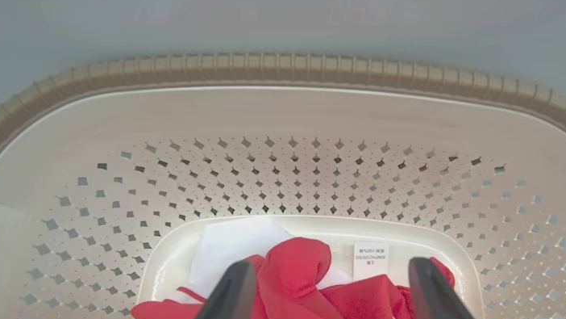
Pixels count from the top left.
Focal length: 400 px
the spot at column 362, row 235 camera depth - 264 millimetres
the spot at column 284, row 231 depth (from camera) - 268 millimetres
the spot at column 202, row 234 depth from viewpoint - 271 millimetres
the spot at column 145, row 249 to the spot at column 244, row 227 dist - 64 millimetres
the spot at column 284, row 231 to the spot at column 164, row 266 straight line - 85 millimetres
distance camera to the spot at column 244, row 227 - 270 millimetres
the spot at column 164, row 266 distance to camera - 267 millimetres
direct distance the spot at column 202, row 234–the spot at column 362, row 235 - 110 millimetres
